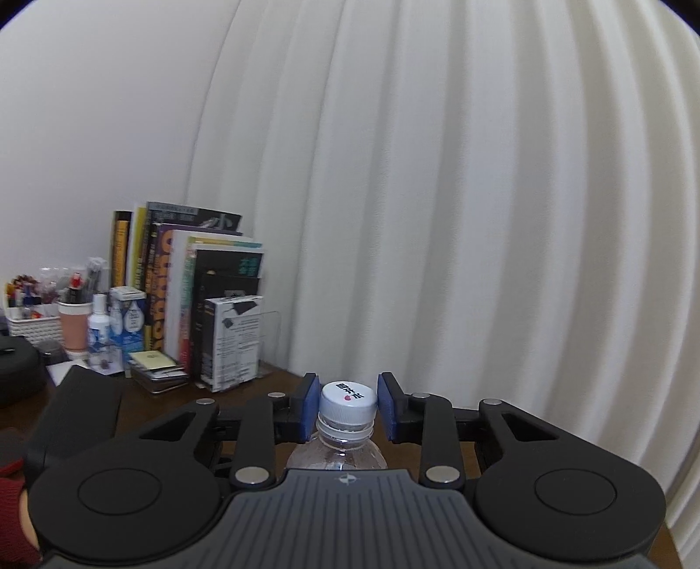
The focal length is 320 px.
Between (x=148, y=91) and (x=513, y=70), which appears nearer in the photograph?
(x=513, y=70)

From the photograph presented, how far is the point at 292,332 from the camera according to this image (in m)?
0.633

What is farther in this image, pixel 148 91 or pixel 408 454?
pixel 148 91

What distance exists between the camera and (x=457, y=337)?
1.715ft

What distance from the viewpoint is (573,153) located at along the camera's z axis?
15.93 inches

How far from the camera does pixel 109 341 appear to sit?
453 millimetres

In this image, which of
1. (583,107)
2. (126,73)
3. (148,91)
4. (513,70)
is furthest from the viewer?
(148,91)

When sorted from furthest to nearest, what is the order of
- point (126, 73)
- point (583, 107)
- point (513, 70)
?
point (126, 73), point (513, 70), point (583, 107)

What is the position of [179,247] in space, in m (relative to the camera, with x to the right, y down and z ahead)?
(-0.284, -0.086, 0.492)

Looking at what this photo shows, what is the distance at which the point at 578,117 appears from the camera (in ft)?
1.281

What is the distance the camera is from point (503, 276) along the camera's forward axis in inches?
19.42

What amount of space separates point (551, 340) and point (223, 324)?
0.515 meters

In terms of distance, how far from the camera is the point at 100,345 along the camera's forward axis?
0.442 metres

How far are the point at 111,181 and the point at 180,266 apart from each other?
0.382 meters

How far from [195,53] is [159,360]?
845mm

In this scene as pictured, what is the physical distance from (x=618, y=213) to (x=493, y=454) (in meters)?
0.518

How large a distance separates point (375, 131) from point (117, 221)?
1.713 ft

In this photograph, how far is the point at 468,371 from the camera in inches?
20.88

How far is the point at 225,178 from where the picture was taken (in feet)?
2.318

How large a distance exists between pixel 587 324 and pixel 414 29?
64.3 centimetres

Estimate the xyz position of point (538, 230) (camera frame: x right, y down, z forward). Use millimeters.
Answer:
(300, -108, 450)

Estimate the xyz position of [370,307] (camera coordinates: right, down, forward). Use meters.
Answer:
(0.037, 0.015, 0.567)

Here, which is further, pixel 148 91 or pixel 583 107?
pixel 148 91
